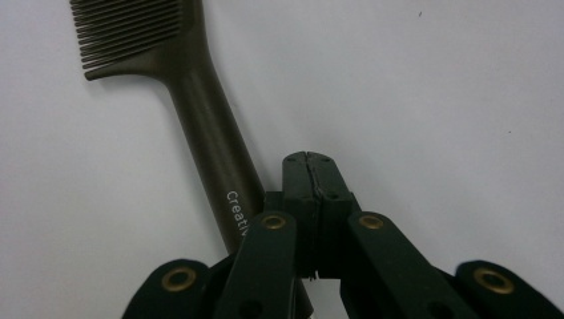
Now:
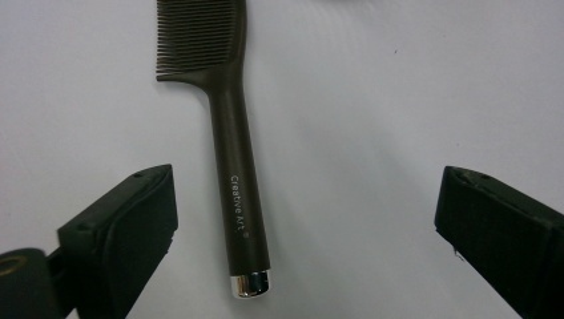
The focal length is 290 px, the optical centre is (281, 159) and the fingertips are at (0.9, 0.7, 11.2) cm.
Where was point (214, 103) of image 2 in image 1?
[177, 93]
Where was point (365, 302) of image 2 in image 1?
out of view
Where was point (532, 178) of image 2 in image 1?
out of view
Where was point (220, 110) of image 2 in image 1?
[188, 101]
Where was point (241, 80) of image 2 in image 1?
[208, 55]
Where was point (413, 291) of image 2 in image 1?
out of view
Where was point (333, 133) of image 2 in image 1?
[346, 126]
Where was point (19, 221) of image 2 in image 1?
out of view
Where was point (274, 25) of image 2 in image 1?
out of view
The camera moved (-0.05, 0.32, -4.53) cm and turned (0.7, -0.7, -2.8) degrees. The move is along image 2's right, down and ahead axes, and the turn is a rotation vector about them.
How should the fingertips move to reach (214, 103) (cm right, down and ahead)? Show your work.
In image 1: (177, 93)
Lens distortion: small
Corrected for the turn = (177, 93) rotated by (-0.7, 0.7, 2.8) degrees = (184, 92)
Disparity in x = 184 − 214 = -30 px
Pixels from centre = 184 − 281 = -97 px
Depth = (focal length × move right − pixels from centre × move ahead) / disparity = (290 × (-0.05) − (-97) × (-4.53)) / (-30) = (-14.5 − 439.41) / (-30) = -453.91 / (-30) = 15.1 cm
Right of the camera = (x − centre x) × depth / focal length = (214 − 281) × 15.1 / 290 = -3.5 cm
Down from the camera = (y − centre y) × depth / focal length = (103 − 159) × 15.1 / 290 = -2.9 cm
From the fingertips = (right, down, depth) − fingertips = (-3.5, -2.9, 15.1) − (0.9, 0.7, 11.2) = (-4.4, -3.6, 3.9) cm
Between the fingers? no
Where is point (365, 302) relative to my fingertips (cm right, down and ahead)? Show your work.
In image 1: out of view, so can't triangulate
Estimated depth ≈ 15.0 cm
Right of the camera = (x − centre x) × depth / focal length = (365 − 281) × 15.0 / 290 = 4.3 cm
Down from the camera = (y − centre y) × depth / focal length = (302 − 159) × 15.0 / 290 = 7.4 cm
From the fingertips = (right, down, depth) − fingertips = (4.3, 7.4, 15.0) − (0.9, 0.7, 11.2) = (3.4, 6.7, 3.8) cm
Between the fingers? no
